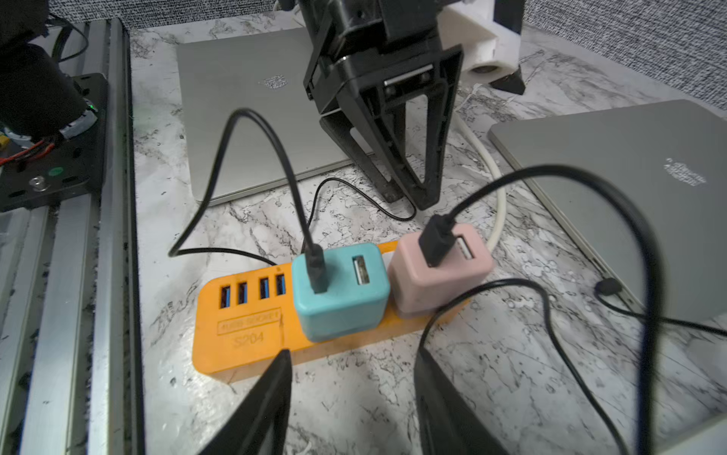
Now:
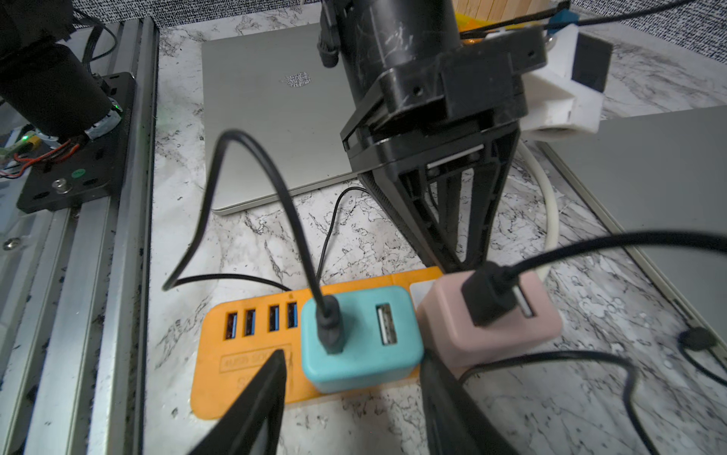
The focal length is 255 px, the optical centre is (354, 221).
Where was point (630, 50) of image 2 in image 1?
[565, 60]
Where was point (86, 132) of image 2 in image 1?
[61, 131]
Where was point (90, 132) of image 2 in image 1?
[65, 132]
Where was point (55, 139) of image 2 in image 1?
[27, 138]
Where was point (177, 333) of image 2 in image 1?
[169, 314]
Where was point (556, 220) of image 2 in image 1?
[504, 201]
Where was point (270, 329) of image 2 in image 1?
[261, 297]
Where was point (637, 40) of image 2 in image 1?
[571, 51]
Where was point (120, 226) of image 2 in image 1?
[104, 221]
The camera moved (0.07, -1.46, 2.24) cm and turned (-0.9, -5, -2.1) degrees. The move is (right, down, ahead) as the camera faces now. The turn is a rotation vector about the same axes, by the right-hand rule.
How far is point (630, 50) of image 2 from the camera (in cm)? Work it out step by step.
Same point in image 1: (565, 60)
Lens distortion: small, but non-square pixels can throw off triangulation
Depth by eye ≈ 37.0 cm
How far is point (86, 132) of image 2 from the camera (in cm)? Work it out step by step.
Same point in image 1: (61, 131)
Lens distortion: small
Without the rotation = (61, 131) rotated by (0.9, 5, 2.1) degrees = (110, 125)
Disparity in x = 110 − 86 = 24 px
Pixels from centre = 110 − 354 = -244 px
Depth = (focal length × move right − pixels from centre × move ahead) ÷ disparity = (255 × 0.07 − (-244) × 2.24) ÷ 24 = (17.85 − (-546.56)) ÷ 24 = 564.41 ÷ 24 = 23.5 cm
